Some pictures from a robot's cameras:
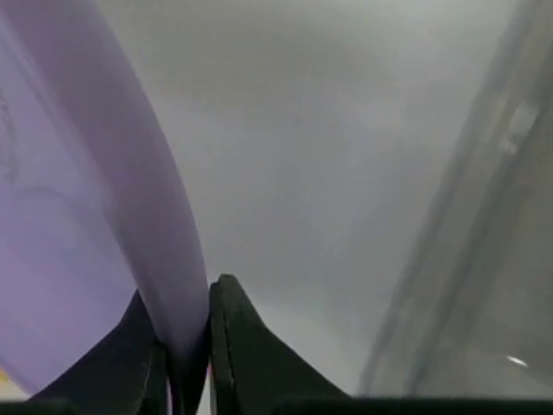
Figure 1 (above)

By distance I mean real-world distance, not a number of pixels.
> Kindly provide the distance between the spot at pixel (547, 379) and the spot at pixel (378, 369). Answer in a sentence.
The spot at pixel (547, 379) and the spot at pixel (378, 369) sit about 76 millimeters from each other.
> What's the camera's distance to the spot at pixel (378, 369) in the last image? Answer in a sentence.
The camera depth at the spot at pixel (378, 369) in the last image is 330 millimeters.
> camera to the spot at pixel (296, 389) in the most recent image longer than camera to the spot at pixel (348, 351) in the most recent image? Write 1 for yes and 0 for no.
0
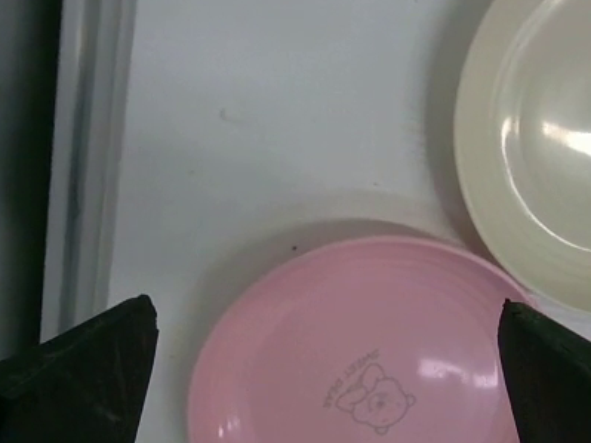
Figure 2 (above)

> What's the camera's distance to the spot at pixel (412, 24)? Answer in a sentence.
The camera sees the spot at pixel (412, 24) at a depth of 275 millimeters.
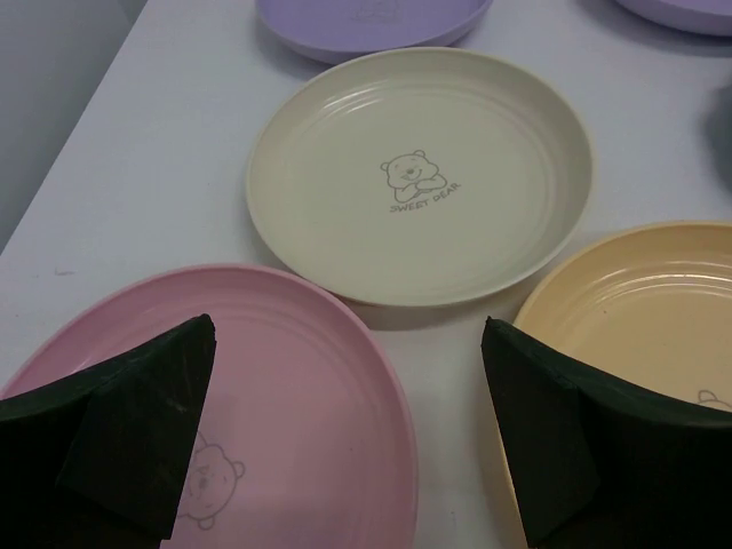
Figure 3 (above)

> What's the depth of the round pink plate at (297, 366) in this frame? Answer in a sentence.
The depth of the round pink plate at (297, 366) is 219 millimeters.
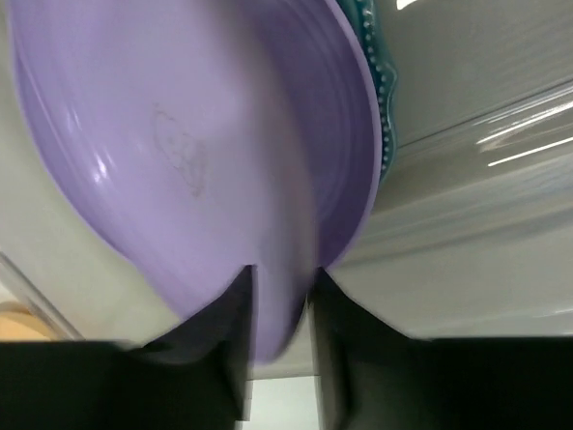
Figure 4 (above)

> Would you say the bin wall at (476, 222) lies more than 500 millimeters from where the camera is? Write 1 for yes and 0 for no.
0
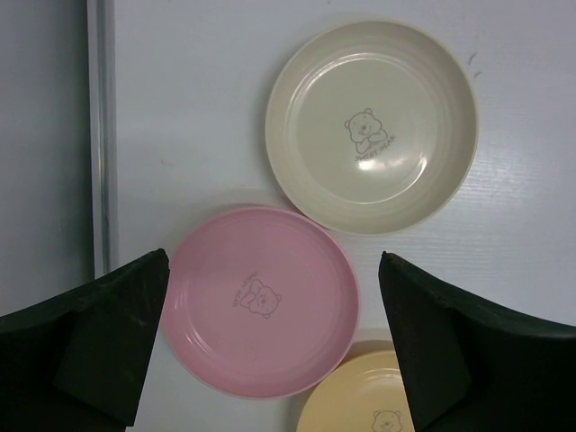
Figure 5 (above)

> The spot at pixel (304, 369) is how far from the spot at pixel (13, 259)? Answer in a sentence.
The actual distance between the spot at pixel (13, 259) and the spot at pixel (304, 369) is close to 311 millimeters.
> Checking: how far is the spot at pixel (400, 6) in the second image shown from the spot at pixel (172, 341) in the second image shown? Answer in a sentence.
The distance separating the spot at pixel (400, 6) in the second image shown and the spot at pixel (172, 341) in the second image shown is roughly 206 millimeters.
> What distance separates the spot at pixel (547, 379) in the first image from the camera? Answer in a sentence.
The photo places the spot at pixel (547, 379) in the first image at a depth of 296 millimeters.
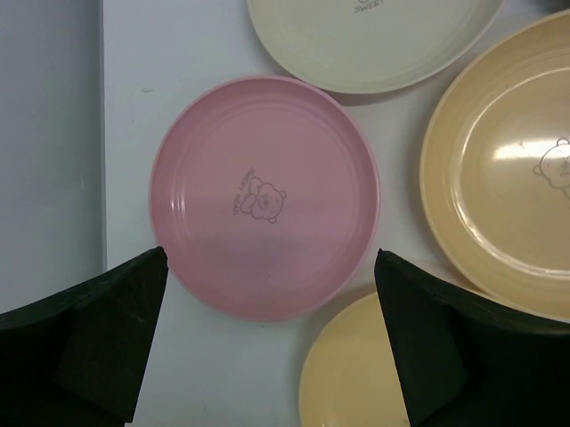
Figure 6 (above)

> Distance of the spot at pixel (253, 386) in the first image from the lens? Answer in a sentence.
The camera sees the spot at pixel (253, 386) in the first image at a depth of 83 millimeters.
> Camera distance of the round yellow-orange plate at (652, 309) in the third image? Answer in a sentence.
The round yellow-orange plate at (652, 309) in the third image is at a depth of 213 millimeters.
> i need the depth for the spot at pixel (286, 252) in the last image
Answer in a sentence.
The spot at pixel (286, 252) in the last image has a depth from the camera of 296 millimeters.
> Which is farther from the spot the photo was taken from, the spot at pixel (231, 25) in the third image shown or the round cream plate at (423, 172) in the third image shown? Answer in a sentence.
Of the spot at pixel (231, 25) in the third image shown and the round cream plate at (423, 172) in the third image shown, the more distant from the viewpoint is the spot at pixel (231, 25) in the third image shown.
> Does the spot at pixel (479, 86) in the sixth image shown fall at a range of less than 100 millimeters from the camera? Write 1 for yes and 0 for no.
0
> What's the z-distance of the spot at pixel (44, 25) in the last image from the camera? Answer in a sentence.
From the lens, the spot at pixel (44, 25) in the last image is about 374 millimeters away.
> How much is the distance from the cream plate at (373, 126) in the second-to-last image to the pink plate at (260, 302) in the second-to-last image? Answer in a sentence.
From the cream plate at (373, 126) in the second-to-last image to the pink plate at (260, 302) in the second-to-last image it is 212 millimeters.
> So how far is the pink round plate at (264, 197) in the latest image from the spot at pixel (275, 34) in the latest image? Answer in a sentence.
Measured point to point, the pink round plate at (264, 197) in the latest image and the spot at pixel (275, 34) in the latest image are 138 millimeters apart.
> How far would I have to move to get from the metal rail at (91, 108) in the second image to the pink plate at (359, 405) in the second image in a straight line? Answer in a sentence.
The 3D distance between the metal rail at (91, 108) in the second image and the pink plate at (359, 405) in the second image comes to 209 millimeters.
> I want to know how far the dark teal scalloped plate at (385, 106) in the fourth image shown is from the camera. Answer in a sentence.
Seen from the camera, the dark teal scalloped plate at (385, 106) in the fourth image shown lies at a depth of 159 millimeters.
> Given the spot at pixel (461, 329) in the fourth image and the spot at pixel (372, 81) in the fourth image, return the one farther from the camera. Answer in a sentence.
As for the spot at pixel (461, 329) in the fourth image and the spot at pixel (372, 81) in the fourth image, the farther away is the spot at pixel (461, 329) in the fourth image.
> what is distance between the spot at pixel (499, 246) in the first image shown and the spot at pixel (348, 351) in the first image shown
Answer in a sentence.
The 3D distance between the spot at pixel (499, 246) in the first image shown and the spot at pixel (348, 351) in the first image shown comes to 91 millimeters.
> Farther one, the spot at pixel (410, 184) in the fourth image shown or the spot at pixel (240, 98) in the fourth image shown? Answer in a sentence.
As for the spot at pixel (410, 184) in the fourth image shown and the spot at pixel (240, 98) in the fourth image shown, the farther away is the spot at pixel (410, 184) in the fourth image shown.
